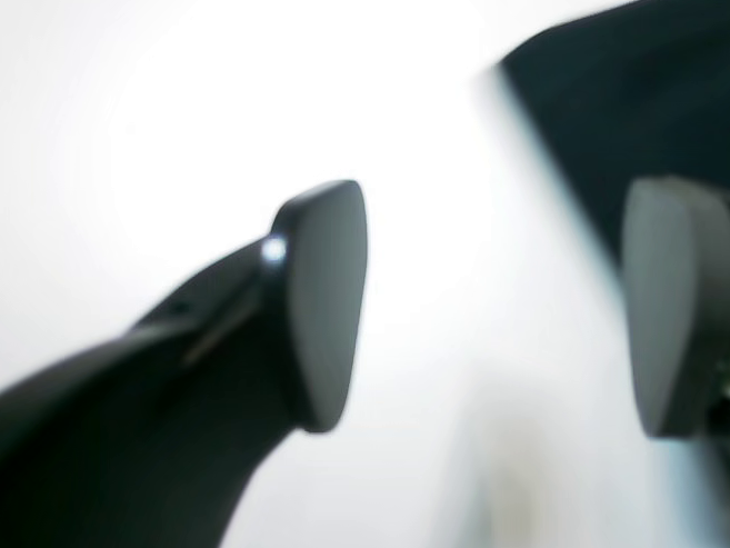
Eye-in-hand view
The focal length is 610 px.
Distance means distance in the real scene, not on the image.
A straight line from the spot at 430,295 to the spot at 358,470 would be 5.0 centimeters long.
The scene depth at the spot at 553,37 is 17.8 centimeters.
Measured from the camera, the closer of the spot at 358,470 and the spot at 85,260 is the spot at 358,470.
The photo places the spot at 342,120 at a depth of 18.9 centimeters.
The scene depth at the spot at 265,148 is 19.3 centimeters.
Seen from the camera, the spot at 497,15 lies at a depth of 18.5 centimeters.
